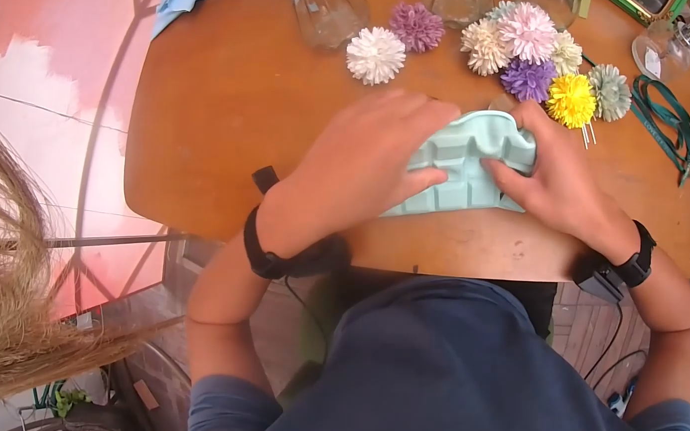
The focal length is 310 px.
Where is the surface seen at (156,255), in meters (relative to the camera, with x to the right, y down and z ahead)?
(-0.963, 0.212, 1.347)

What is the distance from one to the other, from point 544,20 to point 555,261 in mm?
258

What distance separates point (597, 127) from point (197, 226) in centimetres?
53.9

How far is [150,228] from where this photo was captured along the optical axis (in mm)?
1279

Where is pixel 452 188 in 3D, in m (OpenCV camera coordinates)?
(0.100, -0.025, 0.272)

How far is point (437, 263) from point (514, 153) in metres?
0.146

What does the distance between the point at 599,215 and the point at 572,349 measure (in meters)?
1.128

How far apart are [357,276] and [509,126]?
401 millimetres

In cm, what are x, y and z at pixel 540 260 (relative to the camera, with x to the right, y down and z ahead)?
(21.2, 5.1, 28.5)

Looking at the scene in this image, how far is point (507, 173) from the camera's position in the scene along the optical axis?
0.753 ft

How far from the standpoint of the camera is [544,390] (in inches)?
8.16

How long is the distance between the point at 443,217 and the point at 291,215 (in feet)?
0.522

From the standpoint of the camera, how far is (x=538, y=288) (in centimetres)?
47.3

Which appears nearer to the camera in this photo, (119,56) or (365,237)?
(365,237)

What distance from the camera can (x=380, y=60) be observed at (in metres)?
0.288

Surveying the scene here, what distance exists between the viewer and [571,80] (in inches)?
9.09

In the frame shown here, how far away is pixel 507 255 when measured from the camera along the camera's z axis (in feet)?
0.956

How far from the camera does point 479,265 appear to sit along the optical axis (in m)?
0.302

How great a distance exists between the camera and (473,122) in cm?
21.2
